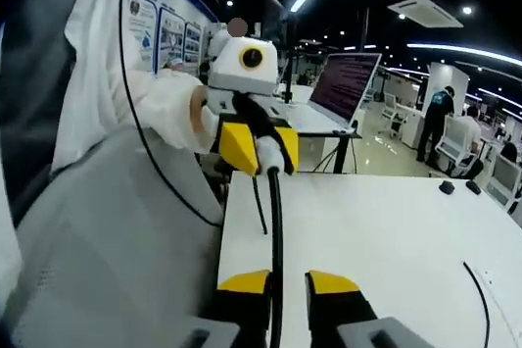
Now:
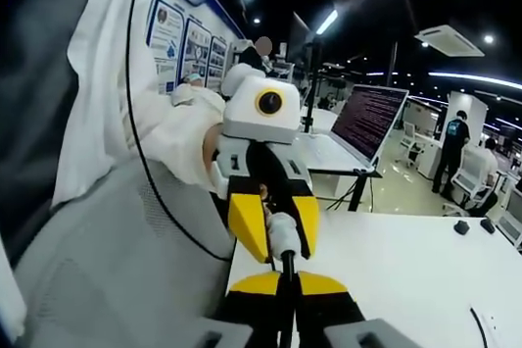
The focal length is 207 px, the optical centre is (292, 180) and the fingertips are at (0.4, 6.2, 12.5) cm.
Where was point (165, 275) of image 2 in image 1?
[160, 238]
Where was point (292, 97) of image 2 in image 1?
[271, 53]
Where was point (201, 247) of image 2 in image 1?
[193, 211]
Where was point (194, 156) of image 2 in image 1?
[181, 118]
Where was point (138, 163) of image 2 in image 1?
[130, 130]
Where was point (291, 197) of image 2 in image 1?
[274, 128]
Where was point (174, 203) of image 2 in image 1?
[165, 168]
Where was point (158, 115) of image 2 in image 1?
[145, 87]
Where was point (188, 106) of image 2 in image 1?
[172, 77]
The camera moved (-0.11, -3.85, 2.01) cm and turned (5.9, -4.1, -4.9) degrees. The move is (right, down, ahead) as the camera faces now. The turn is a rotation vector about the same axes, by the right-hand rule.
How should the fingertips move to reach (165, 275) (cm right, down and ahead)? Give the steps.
In image 1: (160, 238)
Lens distortion: too large to triangulate
Depth ≈ 21.2 cm
Right of the camera ≈ -16.6 cm
Down from the camera ≈ 12.4 cm
From the fingertips = (right, down, depth) − fingertips = (-16.6, 12.4, 21.2) − (0.4, 6.2, 12.5) = (-17.0, 6.2, 8.7) cm
Would the fingertips close on that exact spot? no
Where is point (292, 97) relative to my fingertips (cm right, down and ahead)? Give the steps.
In image 1: (271, 53)
Lens distortion: too large to triangulate
Depth ≈ 18.8 cm
Right of the camera ≈ 0.0 cm
Down from the camera ≈ -8.0 cm
From the fingertips = (right, down, depth) − fingertips = (0.0, -8.0, 18.8) − (0.4, 6.2, 12.5) = (-0.4, -14.2, 6.3) cm
Would the fingertips close on that exact spot? no
